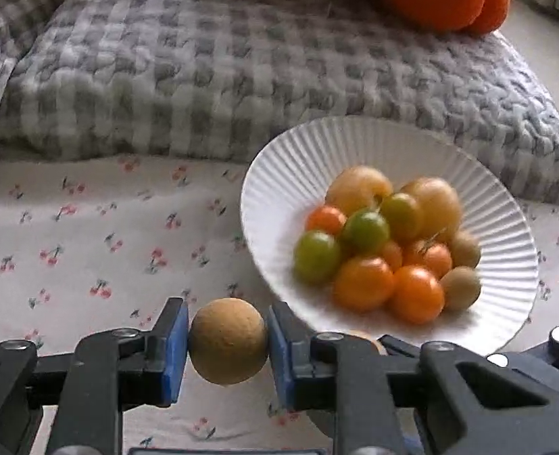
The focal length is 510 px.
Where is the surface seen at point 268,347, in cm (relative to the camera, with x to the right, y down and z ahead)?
(-0.3, 3.5, 14.3)

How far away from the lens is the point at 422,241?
12.87 inches

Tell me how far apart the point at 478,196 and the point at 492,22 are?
25.2 cm

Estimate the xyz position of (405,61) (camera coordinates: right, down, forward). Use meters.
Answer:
(0.115, -0.145, 0.423)

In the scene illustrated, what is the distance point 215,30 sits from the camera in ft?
1.30

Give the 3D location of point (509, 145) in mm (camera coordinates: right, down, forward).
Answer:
(208, -69, 414)

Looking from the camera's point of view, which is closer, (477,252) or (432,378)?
(432,378)

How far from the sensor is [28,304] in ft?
0.93

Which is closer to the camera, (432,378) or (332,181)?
(432,378)

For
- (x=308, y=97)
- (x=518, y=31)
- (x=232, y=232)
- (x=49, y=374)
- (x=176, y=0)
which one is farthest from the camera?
(x=518, y=31)

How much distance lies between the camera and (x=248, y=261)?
0.34 metres

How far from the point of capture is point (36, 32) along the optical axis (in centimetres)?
43.7

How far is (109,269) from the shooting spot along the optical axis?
12.27 inches

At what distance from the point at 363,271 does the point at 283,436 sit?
0.337 ft

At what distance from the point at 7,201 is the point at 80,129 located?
0.08m

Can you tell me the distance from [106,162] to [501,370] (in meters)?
0.34

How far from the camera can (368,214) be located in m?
0.29

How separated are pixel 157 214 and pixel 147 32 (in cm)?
15.5

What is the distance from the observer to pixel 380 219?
0.958 ft

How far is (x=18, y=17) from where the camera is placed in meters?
0.41

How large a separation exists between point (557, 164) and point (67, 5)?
49.0 cm

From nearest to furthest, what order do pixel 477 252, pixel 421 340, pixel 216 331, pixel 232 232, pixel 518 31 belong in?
pixel 216 331, pixel 421 340, pixel 477 252, pixel 232 232, pixel 518 31

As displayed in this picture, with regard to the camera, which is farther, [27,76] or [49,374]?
[27,76]
